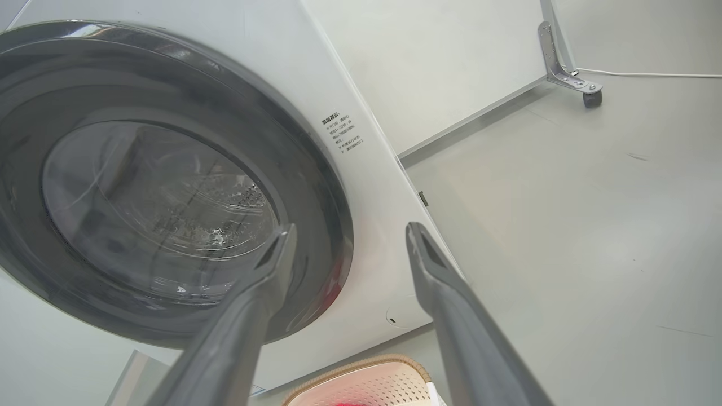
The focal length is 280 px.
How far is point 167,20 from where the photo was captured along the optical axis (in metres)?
0.252

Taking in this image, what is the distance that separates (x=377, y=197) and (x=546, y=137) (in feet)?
2.291

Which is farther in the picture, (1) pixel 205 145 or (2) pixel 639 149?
(2) pixel 639 149

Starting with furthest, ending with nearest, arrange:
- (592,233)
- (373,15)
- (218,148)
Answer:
1. (373,15)
2. (592,233)
3. (218,148)

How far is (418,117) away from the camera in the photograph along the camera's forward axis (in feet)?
2.998

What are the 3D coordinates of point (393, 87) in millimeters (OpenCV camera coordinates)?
(99, -421, 851)

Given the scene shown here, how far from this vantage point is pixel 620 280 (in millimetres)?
452

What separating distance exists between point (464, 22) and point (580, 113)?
425 mm

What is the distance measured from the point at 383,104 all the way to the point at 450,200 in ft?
1.198

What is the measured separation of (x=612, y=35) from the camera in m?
0.967

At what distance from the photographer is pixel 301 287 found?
423 mm

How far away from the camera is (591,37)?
1034 mm

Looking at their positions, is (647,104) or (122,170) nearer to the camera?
(122,170)

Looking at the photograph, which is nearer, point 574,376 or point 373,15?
point 574,376

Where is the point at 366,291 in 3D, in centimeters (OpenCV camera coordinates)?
(0.9, 11.4, 48.0)

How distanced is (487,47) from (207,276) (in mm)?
955

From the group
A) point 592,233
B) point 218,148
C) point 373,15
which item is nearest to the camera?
point 218,148

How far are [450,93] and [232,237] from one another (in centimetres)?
78.9

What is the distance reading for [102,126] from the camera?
0.998 ft

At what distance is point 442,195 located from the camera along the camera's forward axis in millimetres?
879

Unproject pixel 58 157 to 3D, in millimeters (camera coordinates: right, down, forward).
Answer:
(-358, -80, 315)

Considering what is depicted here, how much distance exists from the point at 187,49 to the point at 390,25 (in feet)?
2.225

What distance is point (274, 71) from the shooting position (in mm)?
286
